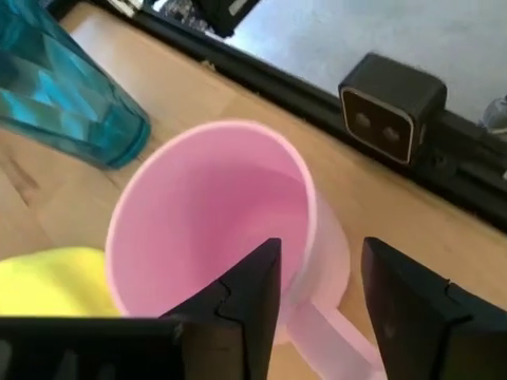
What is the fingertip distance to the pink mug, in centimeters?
around 8.1cm

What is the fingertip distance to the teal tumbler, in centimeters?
around 21.4cm

